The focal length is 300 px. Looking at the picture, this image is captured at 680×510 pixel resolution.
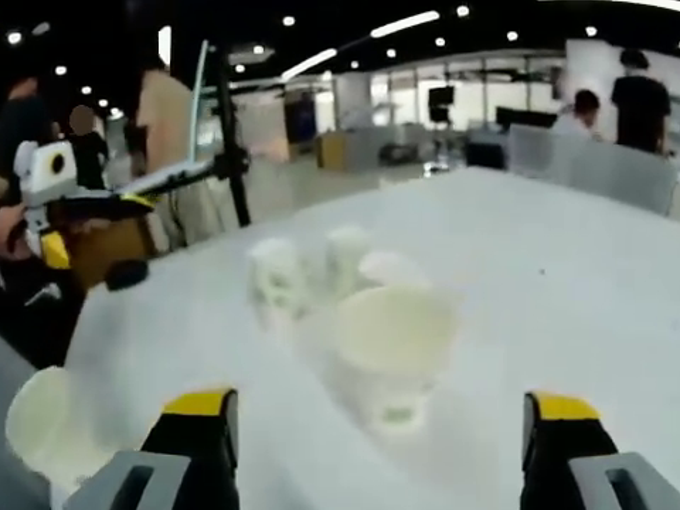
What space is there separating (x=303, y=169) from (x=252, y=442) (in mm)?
5833

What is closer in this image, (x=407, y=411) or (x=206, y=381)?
(x=407, y=411)

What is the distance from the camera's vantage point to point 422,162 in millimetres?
5490

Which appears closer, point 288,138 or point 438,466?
point 438,466

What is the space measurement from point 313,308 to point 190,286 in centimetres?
21.2

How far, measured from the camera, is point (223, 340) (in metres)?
0.288

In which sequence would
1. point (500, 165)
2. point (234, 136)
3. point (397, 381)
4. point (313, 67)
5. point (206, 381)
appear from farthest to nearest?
point (313, 67) > point (500, 165) > point (234, 136) > point (206, 381) > point (397, 381)

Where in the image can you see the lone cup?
(51, 421)

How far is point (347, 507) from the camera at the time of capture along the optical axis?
0.128 meters

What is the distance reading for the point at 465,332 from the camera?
0.836 feet

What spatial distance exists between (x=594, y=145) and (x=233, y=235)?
3.423 ft

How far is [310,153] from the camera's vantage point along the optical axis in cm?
577.2

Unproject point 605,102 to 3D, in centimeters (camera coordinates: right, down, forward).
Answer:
(297.1, -183.3, 208.9)

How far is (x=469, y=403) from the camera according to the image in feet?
0.603

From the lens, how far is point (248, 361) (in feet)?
0.839

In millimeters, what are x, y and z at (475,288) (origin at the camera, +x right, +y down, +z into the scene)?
(154, 38, 317)

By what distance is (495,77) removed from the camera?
14.372 ft

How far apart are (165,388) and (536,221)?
0.630 meters
